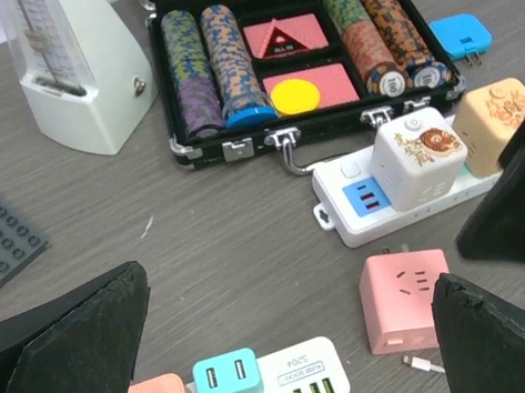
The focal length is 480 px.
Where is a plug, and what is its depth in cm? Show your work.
Position in the image: (399, 274)
Edges: (400, 253), (412, 350)
Apparent size = √((412 - 400)² + (350 - 253)²) = 98 px
Actual size ≈ 7.4 cm
Depth = focal length · actual size / apparent size = 480 · 7.4 / 98 = 36.2 cm
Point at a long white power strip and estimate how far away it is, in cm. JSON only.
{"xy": [304, 378], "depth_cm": 34.0}
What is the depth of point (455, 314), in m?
0.13
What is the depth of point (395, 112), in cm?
47.5
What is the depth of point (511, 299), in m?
0.41
